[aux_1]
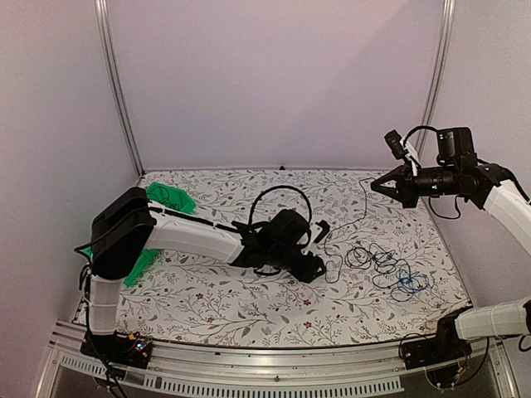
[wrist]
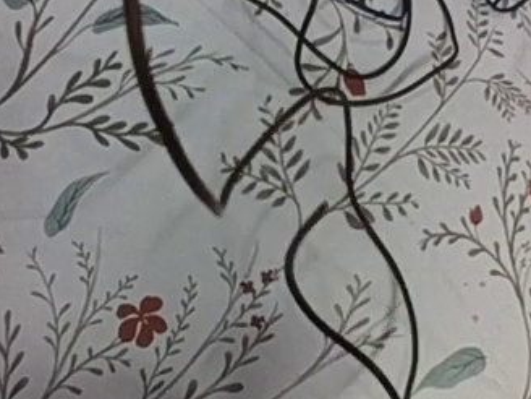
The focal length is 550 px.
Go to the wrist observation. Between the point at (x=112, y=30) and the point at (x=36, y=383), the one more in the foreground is the point at (x=36, y=383).
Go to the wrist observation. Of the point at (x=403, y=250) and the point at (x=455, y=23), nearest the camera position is the point at (x=403, y=250).
